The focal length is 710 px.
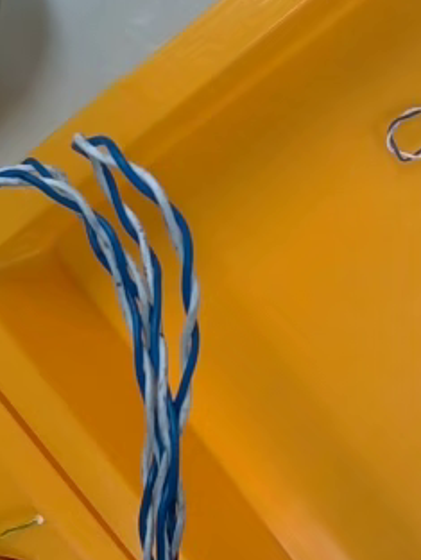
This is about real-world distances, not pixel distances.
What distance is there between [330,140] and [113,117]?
3.56 inches

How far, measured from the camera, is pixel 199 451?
0.933 ft

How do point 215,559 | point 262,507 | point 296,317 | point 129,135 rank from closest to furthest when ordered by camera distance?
point 129,135
point 215,559
point 296,317
point 262,507

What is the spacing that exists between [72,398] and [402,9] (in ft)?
0.567

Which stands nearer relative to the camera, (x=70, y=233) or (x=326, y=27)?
(x=326, y=27)

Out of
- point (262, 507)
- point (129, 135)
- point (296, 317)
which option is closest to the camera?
point (129, 135)

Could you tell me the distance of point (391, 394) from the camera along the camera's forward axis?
277 mm

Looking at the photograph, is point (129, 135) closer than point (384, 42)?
Yes

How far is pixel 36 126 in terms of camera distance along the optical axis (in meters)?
0.273

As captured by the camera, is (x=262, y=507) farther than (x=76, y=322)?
Yes

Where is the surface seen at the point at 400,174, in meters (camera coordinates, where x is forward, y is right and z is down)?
(0.258, 0.068, -0.038)

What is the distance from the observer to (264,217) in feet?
0.878

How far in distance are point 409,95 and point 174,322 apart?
120mm

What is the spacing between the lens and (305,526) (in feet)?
0.966

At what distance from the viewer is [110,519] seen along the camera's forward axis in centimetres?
23.1

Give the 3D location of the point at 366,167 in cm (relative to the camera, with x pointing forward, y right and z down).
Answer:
(25.9, 5.6, -4.1)

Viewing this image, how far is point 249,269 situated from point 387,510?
0.114m

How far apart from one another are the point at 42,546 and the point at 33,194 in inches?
6.98

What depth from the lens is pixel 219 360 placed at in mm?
282

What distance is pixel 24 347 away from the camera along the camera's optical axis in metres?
0.223

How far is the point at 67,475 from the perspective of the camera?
0.761 ft

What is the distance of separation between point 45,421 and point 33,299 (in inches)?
1.76

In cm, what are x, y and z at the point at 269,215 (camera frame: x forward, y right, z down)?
(26.7, 2.2, -2.4)
